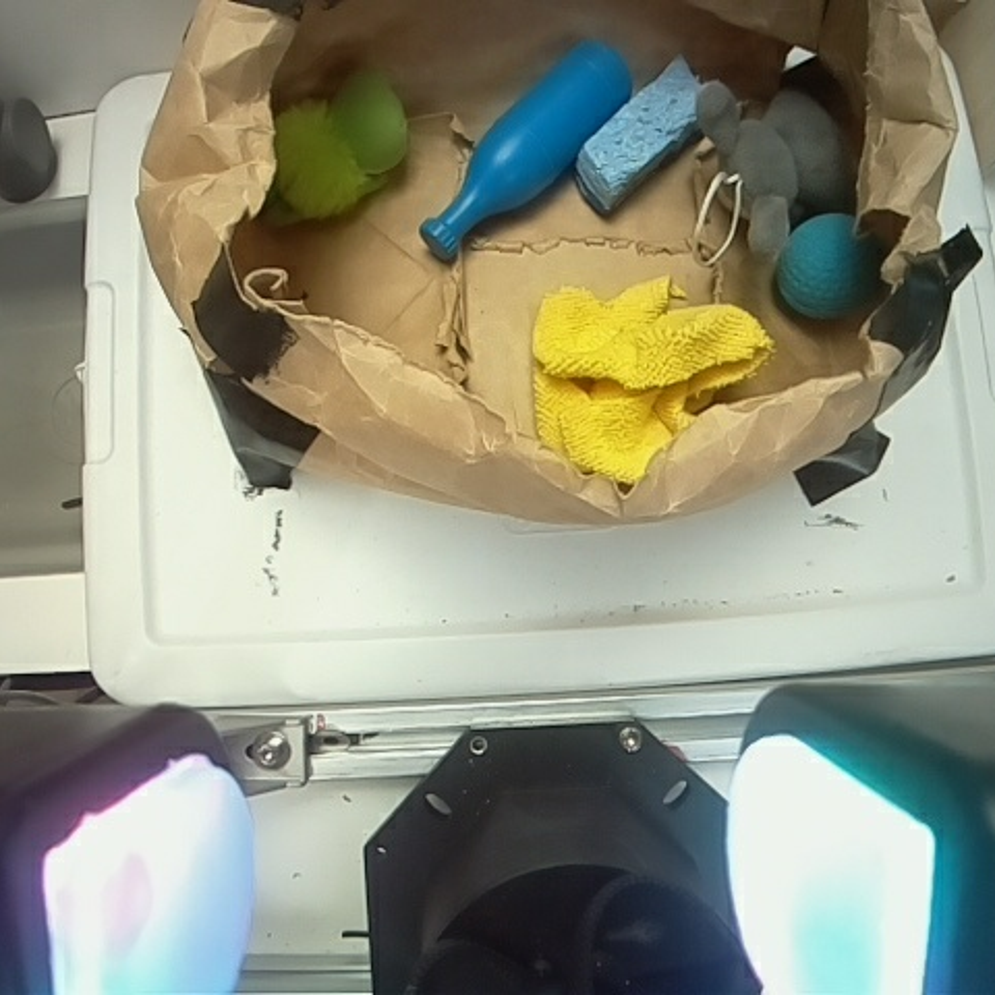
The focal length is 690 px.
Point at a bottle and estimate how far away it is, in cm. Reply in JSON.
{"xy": [529, 146], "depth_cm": 27.2}
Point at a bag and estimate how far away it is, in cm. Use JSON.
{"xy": [367, 361], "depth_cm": 16.5}
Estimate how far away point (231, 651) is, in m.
0.284
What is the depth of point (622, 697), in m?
0.276
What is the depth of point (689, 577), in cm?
27.9
